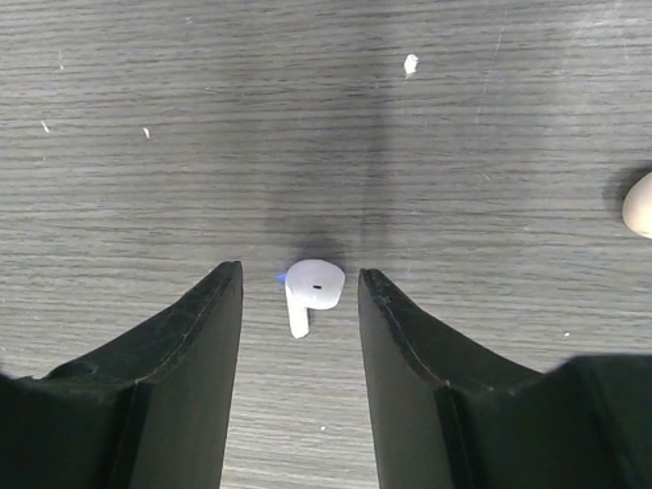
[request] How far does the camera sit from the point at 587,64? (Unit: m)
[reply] About 0.127 metres
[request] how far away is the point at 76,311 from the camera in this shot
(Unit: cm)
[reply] About 18.8 centimetres
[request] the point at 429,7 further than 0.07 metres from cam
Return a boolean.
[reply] True
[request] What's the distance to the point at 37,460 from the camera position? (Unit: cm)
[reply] About 4.6 centimetres
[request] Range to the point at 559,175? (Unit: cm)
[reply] About 14.0 centimetres
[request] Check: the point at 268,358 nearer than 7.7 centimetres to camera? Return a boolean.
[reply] False
